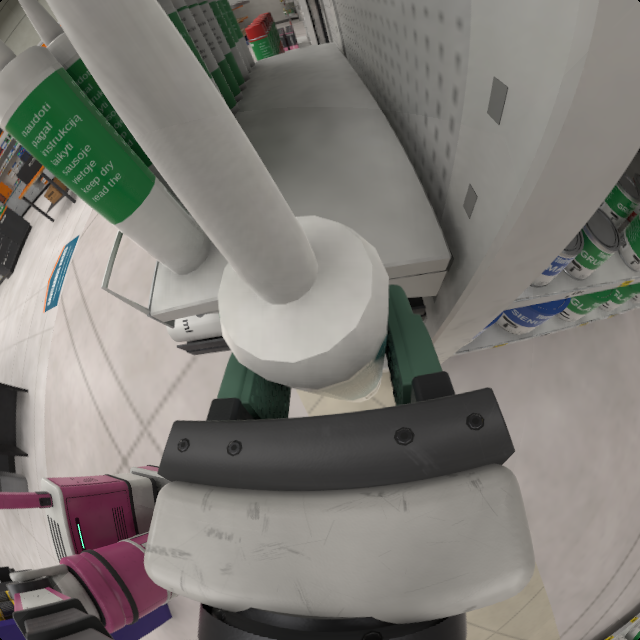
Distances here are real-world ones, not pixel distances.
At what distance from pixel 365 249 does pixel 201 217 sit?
0.041 m

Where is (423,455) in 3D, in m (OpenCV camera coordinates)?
(0.023, 0.030, 0.052)

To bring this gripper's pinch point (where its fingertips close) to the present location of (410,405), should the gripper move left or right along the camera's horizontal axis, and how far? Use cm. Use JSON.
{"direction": "right", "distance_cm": 1.7}

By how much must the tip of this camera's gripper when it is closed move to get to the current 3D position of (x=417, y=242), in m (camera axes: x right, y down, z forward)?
(0.065, -0.060, 0.052)

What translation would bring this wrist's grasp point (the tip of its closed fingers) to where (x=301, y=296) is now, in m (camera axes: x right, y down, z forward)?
(-0.010, -0.008, -0.074)

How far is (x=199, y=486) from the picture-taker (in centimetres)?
5.8

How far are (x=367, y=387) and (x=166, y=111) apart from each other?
13.7cm

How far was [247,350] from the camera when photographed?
0.200 feet

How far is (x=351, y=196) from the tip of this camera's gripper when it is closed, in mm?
134

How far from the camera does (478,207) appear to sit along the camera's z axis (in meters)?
0.137

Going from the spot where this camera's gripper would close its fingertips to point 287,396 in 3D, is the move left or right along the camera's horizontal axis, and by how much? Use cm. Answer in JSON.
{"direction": "left", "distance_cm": 2.1}

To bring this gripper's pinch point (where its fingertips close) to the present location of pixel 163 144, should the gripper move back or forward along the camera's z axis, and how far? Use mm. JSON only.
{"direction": "back", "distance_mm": 110}

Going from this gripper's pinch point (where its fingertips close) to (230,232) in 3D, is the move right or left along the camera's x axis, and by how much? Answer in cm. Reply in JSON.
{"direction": "left", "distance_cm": 1.8}

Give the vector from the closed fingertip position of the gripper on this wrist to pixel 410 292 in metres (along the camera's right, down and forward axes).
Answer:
(0.073, -0.027, 0.096)

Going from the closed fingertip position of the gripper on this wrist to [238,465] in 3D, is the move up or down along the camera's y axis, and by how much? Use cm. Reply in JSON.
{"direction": "down", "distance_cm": 3.3}

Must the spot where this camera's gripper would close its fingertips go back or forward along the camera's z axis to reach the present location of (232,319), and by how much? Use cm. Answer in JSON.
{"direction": "back", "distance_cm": 6.8}

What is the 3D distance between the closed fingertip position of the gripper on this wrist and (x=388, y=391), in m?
0.945

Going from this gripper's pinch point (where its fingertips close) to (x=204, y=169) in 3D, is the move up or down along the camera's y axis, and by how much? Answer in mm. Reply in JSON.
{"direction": "up", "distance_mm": 20}

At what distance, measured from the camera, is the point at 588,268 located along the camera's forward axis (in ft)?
1.127
